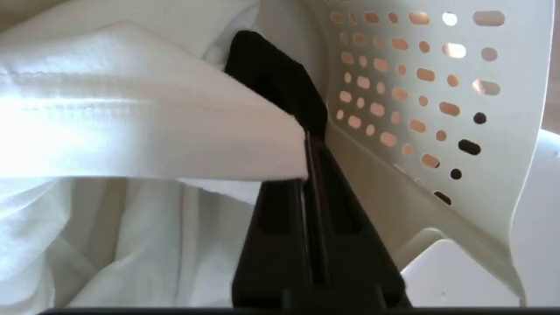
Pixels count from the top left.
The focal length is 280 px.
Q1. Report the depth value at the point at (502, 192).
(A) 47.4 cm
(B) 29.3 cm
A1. B

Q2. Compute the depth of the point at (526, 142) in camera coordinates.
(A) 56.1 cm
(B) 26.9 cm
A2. B

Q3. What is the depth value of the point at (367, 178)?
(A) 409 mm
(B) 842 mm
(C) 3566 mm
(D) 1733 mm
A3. A

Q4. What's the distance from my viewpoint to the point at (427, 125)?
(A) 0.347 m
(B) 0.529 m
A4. A

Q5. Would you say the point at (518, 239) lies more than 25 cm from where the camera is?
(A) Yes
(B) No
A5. A

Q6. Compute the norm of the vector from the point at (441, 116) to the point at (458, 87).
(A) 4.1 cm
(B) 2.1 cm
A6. A

